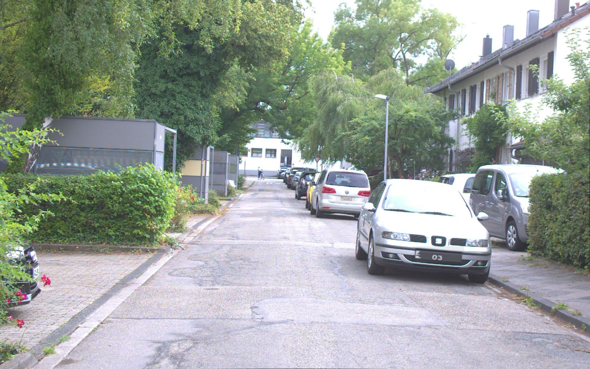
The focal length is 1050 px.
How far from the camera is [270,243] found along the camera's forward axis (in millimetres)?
20919

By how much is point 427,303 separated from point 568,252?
5.68 meters

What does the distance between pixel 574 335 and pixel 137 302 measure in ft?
15.5

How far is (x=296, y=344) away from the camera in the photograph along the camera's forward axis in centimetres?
909

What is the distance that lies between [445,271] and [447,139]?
104ft

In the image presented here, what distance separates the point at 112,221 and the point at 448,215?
20.0 ft

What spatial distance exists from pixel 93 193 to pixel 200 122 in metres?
15.4

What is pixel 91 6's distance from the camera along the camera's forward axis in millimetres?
17191

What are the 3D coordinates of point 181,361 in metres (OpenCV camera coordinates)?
(-0.88, 1.42, 8.31)

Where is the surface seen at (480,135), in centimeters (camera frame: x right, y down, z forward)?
(730, -176, 4105)

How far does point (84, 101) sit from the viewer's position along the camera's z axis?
62.0ft

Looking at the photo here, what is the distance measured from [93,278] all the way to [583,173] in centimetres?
811

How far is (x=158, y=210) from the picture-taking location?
1832 centimetres

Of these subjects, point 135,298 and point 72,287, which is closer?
point 135,298

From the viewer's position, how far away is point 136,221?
1833 cm

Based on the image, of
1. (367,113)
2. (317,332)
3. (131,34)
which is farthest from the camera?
(367,113)

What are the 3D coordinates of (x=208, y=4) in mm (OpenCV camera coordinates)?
(-1652, -3423, 20587)

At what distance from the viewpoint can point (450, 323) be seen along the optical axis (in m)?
10.9

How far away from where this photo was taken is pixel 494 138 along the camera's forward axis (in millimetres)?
40280

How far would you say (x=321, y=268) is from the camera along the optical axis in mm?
15912

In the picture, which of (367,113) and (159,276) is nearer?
(159,276)

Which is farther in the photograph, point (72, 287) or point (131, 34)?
point (131, 34)

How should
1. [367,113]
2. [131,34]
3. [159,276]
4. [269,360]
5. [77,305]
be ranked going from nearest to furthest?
[269,360] → [77,305] → [159,276] → [131,34] → [367,113]
